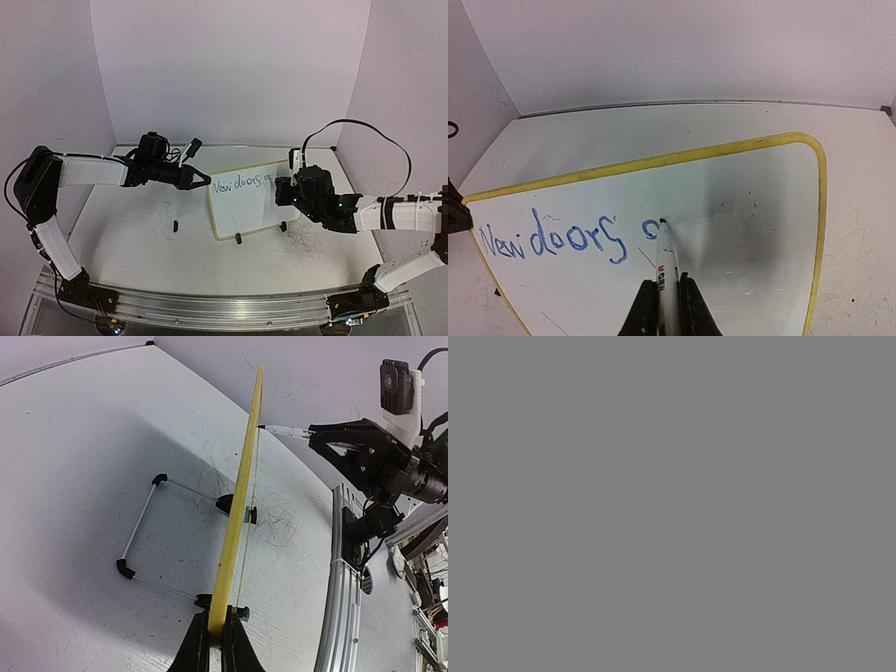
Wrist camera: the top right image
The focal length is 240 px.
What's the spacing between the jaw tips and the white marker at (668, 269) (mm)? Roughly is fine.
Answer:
10 mm.
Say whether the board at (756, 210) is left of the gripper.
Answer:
No.
